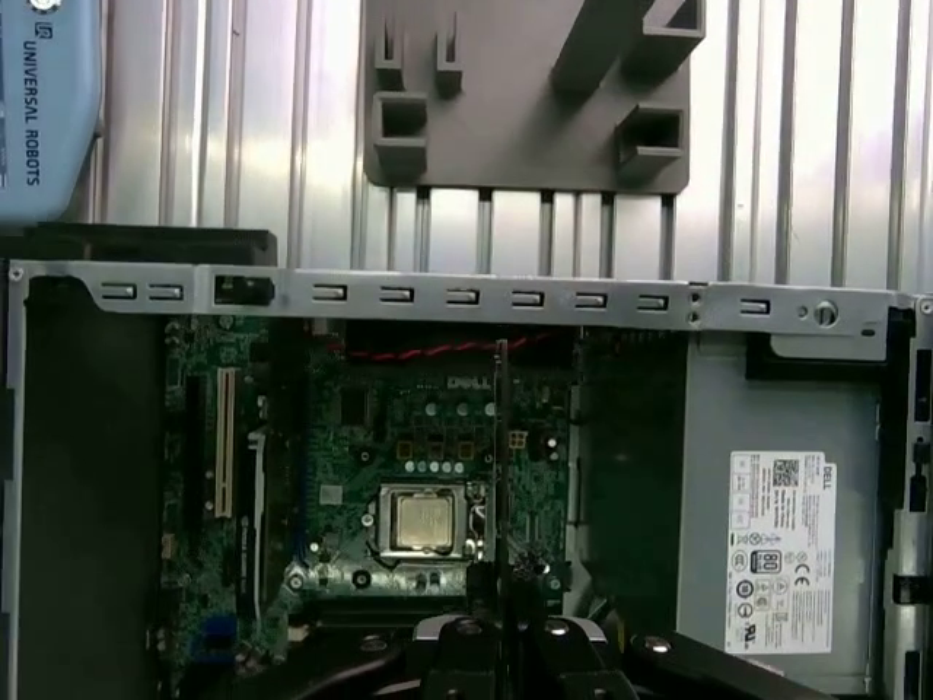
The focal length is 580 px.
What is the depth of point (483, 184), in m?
0.36
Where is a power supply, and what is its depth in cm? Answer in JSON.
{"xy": [780, 540], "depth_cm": 21.9}
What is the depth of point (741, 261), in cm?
37.6
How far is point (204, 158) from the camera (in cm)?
35.4
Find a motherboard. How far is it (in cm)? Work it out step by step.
Pixel: (366, 423)
Endpoints: (163, 499), (566, 508)
Span in the image = sqrt((566 - 163)**2 + (508 - 499)**2) = 403 px
Physical span ~ 24.3 cm
Distance = focal length * physical span / span in the image = 580 * 24.3 / 403 = 35.0 cm
